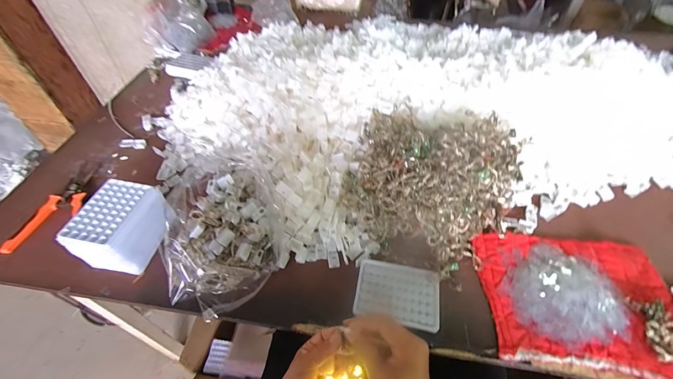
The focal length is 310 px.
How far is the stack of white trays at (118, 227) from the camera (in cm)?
53.6
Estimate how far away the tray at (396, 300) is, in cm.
49.6
